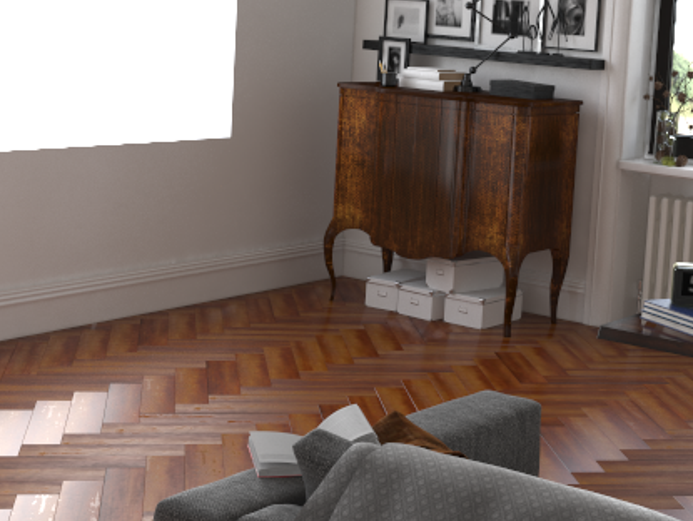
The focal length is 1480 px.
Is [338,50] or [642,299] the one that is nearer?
[642,299]

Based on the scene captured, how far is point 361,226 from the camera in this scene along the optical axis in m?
8.04

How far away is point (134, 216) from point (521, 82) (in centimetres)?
211

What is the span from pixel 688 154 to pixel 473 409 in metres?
4.29

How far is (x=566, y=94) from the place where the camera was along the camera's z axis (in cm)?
788

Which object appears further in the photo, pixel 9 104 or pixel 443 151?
pixel 9 104

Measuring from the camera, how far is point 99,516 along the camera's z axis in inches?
191

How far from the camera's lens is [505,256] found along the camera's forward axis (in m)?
7.48

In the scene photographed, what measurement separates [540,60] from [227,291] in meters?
2.11

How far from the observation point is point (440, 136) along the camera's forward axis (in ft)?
24.9

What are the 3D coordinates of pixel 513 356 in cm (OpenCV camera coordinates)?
(81, 46, 716)

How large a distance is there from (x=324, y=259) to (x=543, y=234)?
128 cm

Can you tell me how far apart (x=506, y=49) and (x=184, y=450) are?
342cm

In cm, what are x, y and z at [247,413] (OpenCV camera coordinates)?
(-39, 61, 605)

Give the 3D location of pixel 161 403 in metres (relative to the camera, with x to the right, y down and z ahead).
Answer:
(-0.74, 0.57, 6.15)

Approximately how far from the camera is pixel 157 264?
779cm

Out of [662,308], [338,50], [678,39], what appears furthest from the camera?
[338,50]

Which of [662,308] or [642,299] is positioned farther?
[642,299]

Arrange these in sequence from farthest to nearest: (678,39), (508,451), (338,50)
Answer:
(338,50) → (678,39) → (508,451)

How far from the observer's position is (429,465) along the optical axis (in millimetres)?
2925

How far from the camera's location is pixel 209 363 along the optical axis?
22.3 feet

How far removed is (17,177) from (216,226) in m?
1.36

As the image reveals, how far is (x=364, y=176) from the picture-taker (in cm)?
799
